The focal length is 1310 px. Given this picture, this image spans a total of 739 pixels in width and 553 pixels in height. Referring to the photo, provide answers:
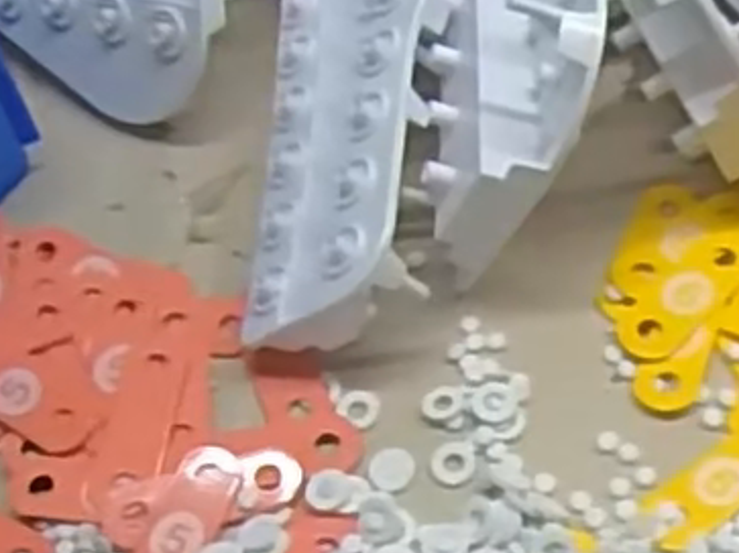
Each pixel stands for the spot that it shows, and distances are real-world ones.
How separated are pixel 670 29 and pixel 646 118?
65 millimetres

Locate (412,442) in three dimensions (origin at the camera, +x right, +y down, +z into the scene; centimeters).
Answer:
(1.5, 5.8, 45.7)

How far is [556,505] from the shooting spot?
1.421 ft

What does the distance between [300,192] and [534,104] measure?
0.301 ft

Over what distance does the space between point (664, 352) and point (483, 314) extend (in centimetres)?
6.9

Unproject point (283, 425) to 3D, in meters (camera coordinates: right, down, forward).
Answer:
(-0.030, 0.053, 0.467)

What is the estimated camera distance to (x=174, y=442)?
1.528ft

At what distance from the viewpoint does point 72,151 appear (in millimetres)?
559

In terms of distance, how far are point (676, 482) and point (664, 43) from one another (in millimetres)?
158

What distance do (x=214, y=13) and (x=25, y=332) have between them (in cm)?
14.2

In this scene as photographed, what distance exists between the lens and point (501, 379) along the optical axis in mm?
464

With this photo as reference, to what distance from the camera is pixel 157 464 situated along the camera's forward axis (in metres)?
0.462

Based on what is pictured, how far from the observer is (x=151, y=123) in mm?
550

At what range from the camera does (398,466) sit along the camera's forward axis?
0.451 meters

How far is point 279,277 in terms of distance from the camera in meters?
0.470

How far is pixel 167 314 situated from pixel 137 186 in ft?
0.235

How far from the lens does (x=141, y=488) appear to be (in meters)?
0.456

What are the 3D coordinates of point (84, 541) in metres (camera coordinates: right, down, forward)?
(-0.097, 0.091, 0.451)
